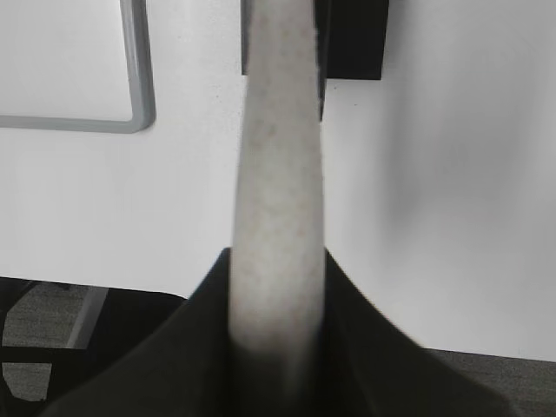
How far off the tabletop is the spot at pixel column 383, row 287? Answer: 0.000 m
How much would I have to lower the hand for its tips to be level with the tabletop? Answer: 0.149 m
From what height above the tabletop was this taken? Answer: 0.249 m
